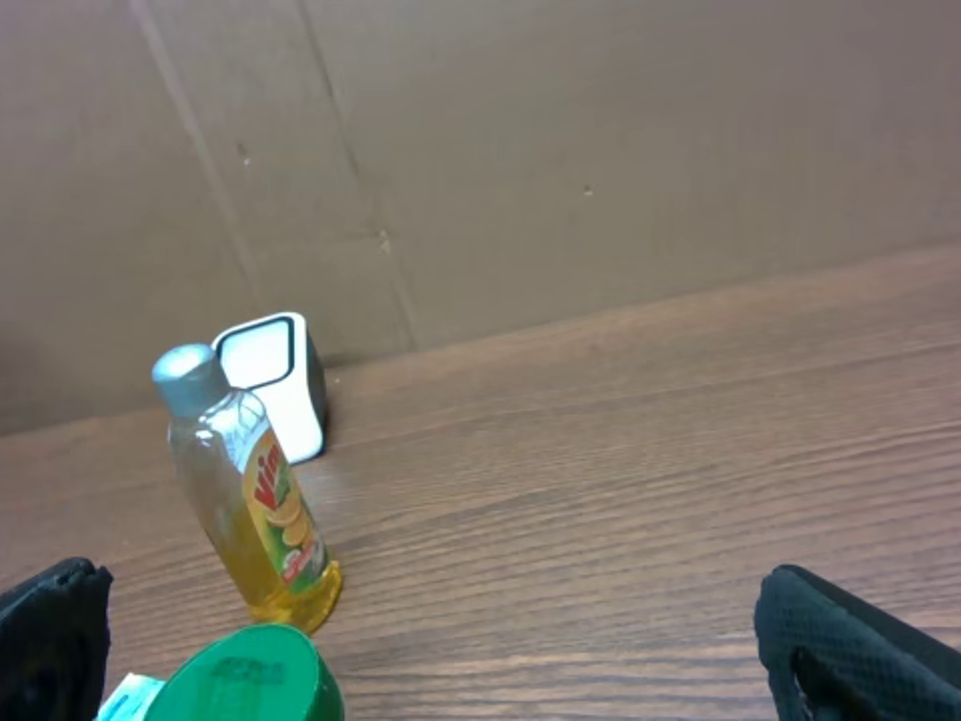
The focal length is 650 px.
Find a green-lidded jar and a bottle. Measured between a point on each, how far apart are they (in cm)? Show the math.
Green-lidded jar: at (257, 679), depth ≈ 22.6 cm
Bottle: at (235, 471), depth ≈ 31.5 cm
Difference across the image ≈ 6.8 cm
Depth difference = 31.5 - 22.6 = 8.9 cm
Straight-line distance = sqrt(difference across the image^2 + depth difference^2) = sqrt(6.8^2 + 8.9^2) = 11.2 cm
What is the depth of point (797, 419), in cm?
39.9
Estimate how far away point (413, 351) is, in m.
0.662
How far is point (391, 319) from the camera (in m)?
0.650
